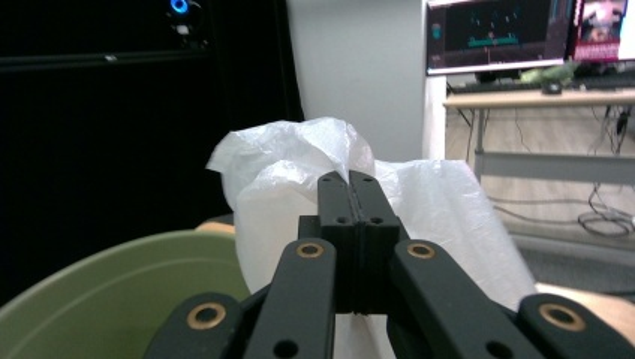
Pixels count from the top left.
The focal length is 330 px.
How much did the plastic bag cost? Can't tell from the photo
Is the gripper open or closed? Closed
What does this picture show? A black robot gripper in front of a crumpled translucent white plastic bag, with a green rounded object to the left and a desk with computer screens in the background.
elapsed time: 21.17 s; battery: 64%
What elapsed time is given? 21.17 s
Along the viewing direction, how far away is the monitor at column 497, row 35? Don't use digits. one hundred fifty-two centimetres
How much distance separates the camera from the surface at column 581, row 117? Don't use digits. three hundred fifty-four centimetres
